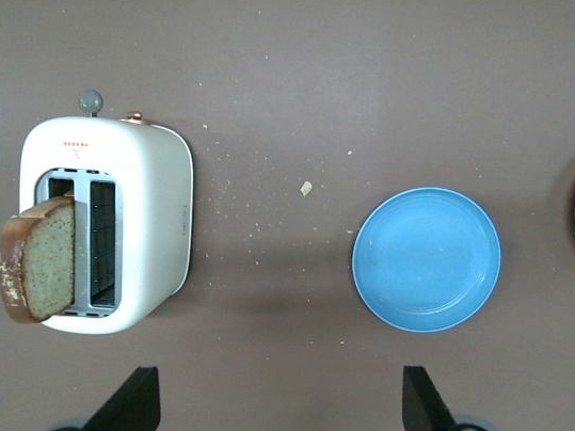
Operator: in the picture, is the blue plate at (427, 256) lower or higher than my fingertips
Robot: Higher
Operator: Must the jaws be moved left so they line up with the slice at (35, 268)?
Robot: Yes
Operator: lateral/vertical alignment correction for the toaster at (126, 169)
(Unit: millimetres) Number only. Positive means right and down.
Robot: (-167, -90)
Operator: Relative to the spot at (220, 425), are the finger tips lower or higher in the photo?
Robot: Higher
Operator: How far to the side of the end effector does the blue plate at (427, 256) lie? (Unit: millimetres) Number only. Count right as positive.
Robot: 173
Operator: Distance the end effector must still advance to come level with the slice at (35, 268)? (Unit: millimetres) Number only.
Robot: 193
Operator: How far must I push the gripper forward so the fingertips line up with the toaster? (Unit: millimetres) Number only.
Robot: 245
